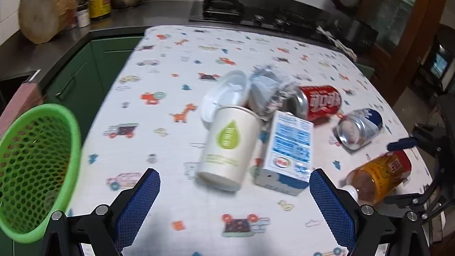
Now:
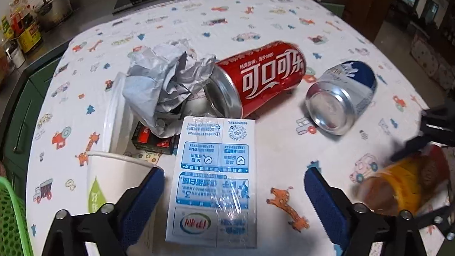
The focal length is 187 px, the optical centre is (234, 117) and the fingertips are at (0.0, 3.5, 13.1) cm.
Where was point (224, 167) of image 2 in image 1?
[297, 140]
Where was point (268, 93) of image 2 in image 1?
[320, 112]
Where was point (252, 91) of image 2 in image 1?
[314, 108]
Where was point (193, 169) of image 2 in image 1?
[281, 136]
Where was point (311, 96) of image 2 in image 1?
[342, 121]
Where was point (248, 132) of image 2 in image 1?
[310, 127]
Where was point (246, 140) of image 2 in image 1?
[309, 131]
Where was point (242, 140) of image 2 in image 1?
[307, 130]
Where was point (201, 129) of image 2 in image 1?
[286, 119]
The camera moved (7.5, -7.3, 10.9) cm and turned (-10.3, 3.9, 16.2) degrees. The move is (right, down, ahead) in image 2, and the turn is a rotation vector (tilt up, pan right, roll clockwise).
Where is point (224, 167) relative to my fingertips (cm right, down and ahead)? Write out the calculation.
Match in image 1: (297, 140)
Lens distortion: small
With the camera's turn undone = (297, 140) rotated by (10.3, -3.9, -16.2) degrees = (283, 90)
Shift in y = 90 - 167 = -77 px
Pixels from centre = 90 - 117 = -27 px
Depth = (focal length * move down - pixels from centre * move ahead) / shift = (187 * (-7.3) - (-27) * 10.9) / (-77) = (-1365.1 - (-294.3)) / (-77) = -1070.8 / (-77) = 13.9 cm
Right of the camera = (x - centre x) * depth / focal length = (224 - 234) * 13.9 / 187 = -0.7 cm
Down from the camera = (y - centre y) * depth / focal length = (167 - 117) * 13.9 / 187 = 3.7 cm
Offset = (right, down, depth) - fingertips = (-0.7, 3.7, 13.9) - (0.0, 3.5, 13.1) = (-0.7, 0.2, 0.8) cm
Between the fingers? maybe
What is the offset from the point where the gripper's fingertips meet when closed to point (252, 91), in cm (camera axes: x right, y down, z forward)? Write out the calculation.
Match in image 1: (314, 108)
Lens distortion: too large to triangulate
Estimated depth ≈ 16.7 cm
Right of the camera = (x - centre x) * depth / focal length = (252 - 234) * 16.7 / 187 = 1.6 cm
Down from the camera = (y - centre y) * depth / focal length = (91 - 117) * 16.7 / 187 = -2.3 cm
Offset = (right, down, depth) - fingertips = (1.6, -2.3, 16.7) - (0.0, 3.5, 13.1) = (1.6, -5.8, 3.6) cm
Between the fingers? no
